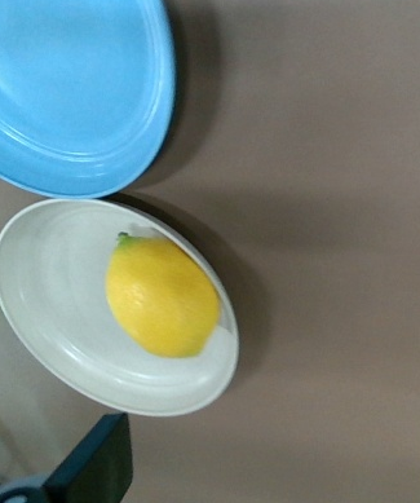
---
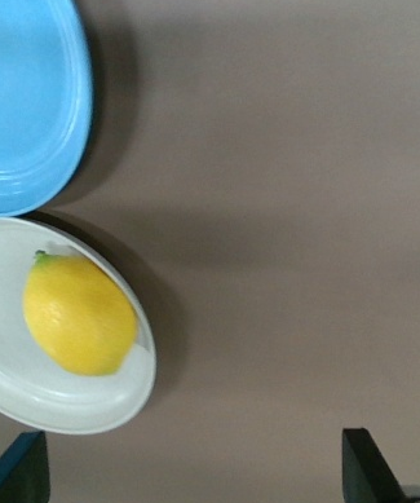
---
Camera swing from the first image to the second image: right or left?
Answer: Right
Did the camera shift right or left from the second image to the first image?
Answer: Left
